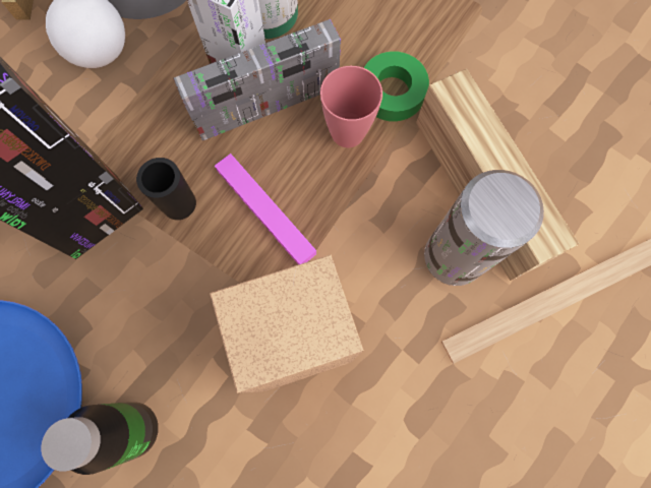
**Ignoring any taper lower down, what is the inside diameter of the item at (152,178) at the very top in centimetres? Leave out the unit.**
3

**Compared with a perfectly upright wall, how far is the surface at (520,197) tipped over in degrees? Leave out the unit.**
90

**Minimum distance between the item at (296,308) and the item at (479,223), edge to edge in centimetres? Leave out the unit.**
9

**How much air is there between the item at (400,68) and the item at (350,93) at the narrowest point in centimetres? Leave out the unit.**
1

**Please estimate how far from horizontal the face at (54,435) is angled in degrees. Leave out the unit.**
0

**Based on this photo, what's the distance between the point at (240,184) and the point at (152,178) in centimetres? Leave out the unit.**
8

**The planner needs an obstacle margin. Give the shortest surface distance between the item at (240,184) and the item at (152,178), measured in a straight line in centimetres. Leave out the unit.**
3

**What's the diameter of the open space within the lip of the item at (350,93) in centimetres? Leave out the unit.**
5

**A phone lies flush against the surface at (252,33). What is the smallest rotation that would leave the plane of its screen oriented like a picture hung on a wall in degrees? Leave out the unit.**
0

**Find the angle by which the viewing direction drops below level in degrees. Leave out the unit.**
74

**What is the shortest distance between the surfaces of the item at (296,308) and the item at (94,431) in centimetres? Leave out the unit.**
9

